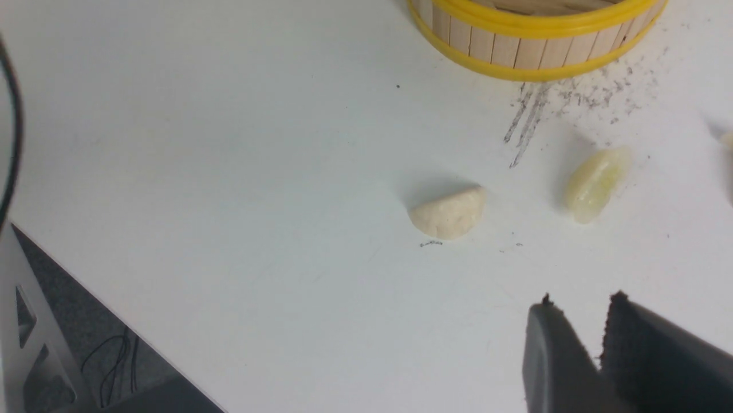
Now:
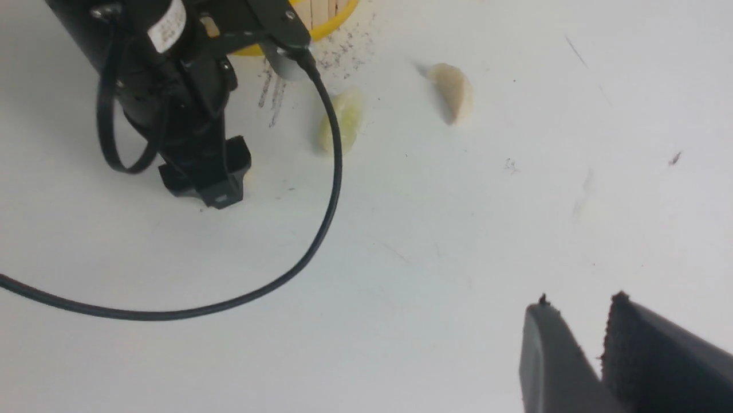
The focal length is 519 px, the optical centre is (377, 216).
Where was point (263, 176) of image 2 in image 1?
[491, 223]
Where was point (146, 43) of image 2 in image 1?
moved
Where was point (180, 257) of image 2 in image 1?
[390, 289]
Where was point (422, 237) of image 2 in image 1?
hidden
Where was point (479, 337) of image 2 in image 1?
out of view
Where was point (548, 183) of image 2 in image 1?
out of view
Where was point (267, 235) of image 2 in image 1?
[481, 290]
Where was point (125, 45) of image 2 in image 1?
moved
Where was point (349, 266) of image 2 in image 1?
hidden
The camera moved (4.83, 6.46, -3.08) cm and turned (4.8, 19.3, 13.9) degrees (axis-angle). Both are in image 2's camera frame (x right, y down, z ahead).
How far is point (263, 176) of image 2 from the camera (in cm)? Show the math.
Match in image 1: (491, 223)
Lens distortion: small
Without the rotation = (491, 223) rotated by (-4.8, -19.3, -13.9) degrees = (319, 260)
Shift in y = 260 - 176 = 84 px
Pixels from centre = 260 - 216 = 44 px
Depth = (focal length × move down - pixels from centre × move ahead) / shift = (519 × 6.46 - 44 × (-3.08)) / 84 = (3352.74 - (-135.52)) / 84 = 3488.26 / 84 = 41.5 cm
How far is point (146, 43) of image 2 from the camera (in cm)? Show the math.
Match in image 1: it moved, so can't triangulate
Depth by eye ≈ 25.8 cm
